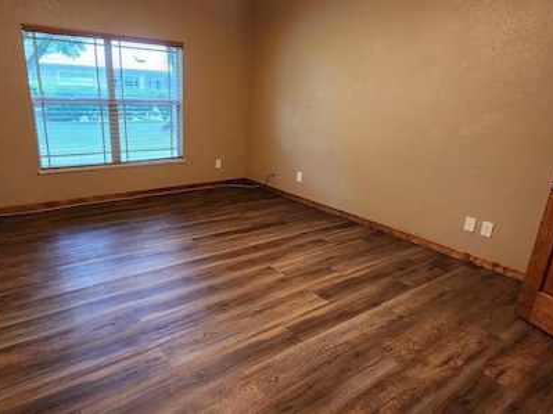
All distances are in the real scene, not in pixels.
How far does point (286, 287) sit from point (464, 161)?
69.0 inches

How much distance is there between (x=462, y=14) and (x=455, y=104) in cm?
64

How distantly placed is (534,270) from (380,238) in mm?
1362

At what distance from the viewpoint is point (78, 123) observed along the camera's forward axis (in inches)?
145

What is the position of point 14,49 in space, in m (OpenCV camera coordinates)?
(-2.37, -1.43, 3.11)

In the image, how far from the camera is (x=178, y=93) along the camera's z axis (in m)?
4.32

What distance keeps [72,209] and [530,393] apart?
152 inches

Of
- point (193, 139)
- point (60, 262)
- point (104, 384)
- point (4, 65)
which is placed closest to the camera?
point (104, 384)

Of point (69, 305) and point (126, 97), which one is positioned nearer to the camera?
point (69, 305)

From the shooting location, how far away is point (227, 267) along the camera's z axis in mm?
2699

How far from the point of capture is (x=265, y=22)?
177 inches

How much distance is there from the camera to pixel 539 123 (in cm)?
266

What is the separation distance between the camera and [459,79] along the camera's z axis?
9.83 feet

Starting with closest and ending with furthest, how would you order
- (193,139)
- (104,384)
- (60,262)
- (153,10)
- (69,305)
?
(104,384), (69,305), (60,262), (153,10), (193,139)

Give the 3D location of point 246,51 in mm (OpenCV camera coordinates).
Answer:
(-411, -1981, 4725)

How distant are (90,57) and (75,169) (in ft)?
3.81

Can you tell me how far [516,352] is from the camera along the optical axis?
6.74 feet

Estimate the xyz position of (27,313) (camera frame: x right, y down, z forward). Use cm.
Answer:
(-141, 60, 195)

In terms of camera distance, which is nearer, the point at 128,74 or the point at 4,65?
the point at 4,65

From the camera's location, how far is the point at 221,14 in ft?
14.2

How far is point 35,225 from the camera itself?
322 cm

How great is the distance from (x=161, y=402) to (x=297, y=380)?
598 millimetres

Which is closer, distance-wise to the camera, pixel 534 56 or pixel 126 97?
pixel 534 56
